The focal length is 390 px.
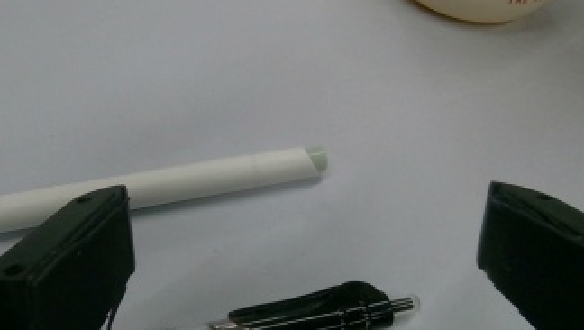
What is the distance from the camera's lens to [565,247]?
0.235ft

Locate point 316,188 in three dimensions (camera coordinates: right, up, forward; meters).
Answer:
(0.009, -0.009, 0.157)

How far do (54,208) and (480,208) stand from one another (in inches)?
6.30

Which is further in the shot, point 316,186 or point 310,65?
point 310,65

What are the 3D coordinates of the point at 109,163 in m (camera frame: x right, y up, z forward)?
(-0.072, 0.001, 0.150)

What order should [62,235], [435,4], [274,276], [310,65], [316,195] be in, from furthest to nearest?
[435,4], [310,65], [316,195], [274,276], [62,235]

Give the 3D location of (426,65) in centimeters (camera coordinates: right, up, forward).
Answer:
(7.0, 5.2, 21.2)

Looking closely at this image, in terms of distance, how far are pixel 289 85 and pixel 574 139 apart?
0.14 meters

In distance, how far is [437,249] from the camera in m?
0.15

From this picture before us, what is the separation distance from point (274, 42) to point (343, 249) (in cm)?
11.7

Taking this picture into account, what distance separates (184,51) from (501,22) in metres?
0.18

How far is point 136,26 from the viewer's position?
199 mm

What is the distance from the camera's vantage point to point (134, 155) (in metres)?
0.15

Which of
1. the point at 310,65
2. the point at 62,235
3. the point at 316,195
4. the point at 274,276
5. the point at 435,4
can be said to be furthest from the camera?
the point at 435,4

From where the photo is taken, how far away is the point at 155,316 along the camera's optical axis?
0.12 meters

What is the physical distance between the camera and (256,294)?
129mm

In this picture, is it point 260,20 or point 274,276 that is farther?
point 260,20

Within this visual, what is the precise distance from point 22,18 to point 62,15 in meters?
0.02

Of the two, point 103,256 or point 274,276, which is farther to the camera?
point 274,276

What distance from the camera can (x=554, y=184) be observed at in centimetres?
17.6

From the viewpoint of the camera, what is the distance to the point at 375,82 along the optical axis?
19.9 centimetres

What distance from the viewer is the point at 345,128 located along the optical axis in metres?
0.18

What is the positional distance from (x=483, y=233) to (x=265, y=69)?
5.18 inches
